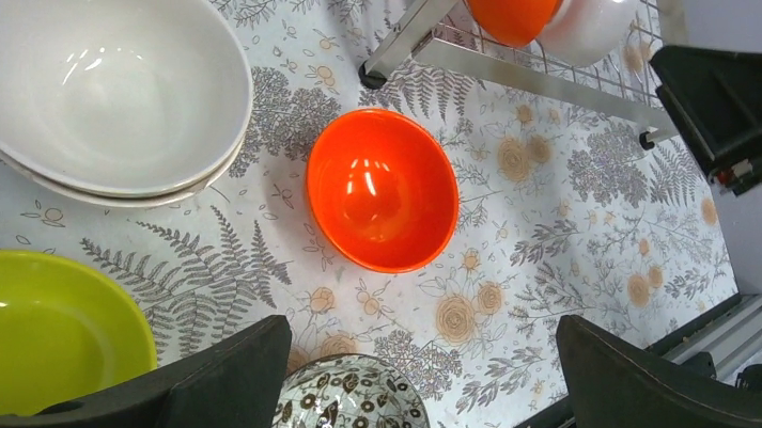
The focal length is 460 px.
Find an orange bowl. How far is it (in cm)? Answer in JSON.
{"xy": [382, 187], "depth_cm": 33.9}
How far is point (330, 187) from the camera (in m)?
0.315
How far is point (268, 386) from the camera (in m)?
0.127
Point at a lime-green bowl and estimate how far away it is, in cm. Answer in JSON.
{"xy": [63, 331], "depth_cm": 23.7}
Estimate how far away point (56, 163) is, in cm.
20.5
